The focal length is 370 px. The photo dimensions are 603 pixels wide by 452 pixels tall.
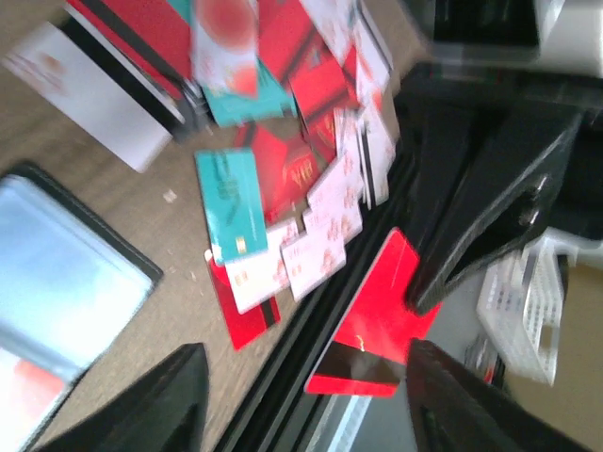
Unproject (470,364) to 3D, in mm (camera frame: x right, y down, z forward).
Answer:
(292, 240, 648)

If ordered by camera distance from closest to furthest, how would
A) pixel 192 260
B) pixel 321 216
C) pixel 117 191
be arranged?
pixel 117 191 < pixel 192 260 < pixel 321 216

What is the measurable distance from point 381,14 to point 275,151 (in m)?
0.269

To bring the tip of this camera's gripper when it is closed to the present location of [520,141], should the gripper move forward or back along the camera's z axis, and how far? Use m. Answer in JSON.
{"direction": "forward", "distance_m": 0.030}

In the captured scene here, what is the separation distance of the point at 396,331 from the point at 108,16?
9.91 inches

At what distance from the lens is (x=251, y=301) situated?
1.009ft

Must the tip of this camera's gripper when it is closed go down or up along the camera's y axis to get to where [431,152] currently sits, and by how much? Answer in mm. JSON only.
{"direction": "up", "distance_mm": 65}

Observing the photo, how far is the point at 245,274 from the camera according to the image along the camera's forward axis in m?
0.304

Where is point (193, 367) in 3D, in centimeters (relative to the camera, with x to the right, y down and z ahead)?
(-2.5, 3.1, 8.4)

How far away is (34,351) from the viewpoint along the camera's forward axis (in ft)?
0.629

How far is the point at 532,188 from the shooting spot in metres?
0.140

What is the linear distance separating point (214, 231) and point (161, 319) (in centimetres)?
7.4

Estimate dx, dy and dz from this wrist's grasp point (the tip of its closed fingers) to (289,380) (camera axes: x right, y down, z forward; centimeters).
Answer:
(-1.5, 10.6, 24.7)

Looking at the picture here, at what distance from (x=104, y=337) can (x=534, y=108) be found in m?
0.241

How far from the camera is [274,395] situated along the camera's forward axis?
0.330 meters

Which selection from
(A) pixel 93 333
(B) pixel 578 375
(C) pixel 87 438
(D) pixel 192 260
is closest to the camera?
(C) pixel 87 438

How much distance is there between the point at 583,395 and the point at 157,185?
1824mm

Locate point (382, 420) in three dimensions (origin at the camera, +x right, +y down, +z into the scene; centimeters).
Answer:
(9.3, 23.2, 44.5)

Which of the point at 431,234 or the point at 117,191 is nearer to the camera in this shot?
the point at 431,234

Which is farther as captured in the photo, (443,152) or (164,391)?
(443,152)

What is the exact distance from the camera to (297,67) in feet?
1.129

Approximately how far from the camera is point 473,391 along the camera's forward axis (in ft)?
0.212

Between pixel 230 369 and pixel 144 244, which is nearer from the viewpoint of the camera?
pixel 144 244

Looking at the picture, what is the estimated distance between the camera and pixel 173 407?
0.072 metres

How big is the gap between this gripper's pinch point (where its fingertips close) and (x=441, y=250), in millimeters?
65

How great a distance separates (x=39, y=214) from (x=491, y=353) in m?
0.783

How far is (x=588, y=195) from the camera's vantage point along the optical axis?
14.9 centimetres
